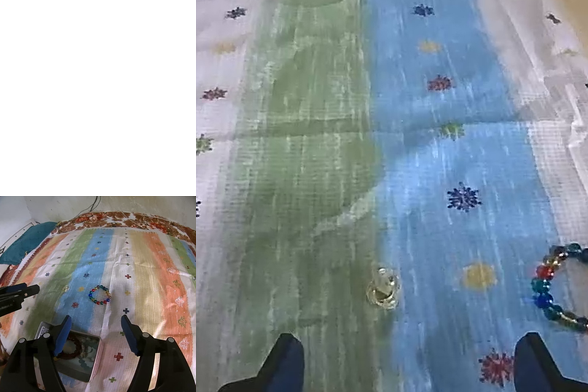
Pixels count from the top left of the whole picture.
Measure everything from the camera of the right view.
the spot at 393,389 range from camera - 8.5 in
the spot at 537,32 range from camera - 16.5 in
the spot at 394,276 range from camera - 10.2 in
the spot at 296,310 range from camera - 9.5 in
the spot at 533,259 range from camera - 10.6 in
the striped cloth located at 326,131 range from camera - 12.9 in
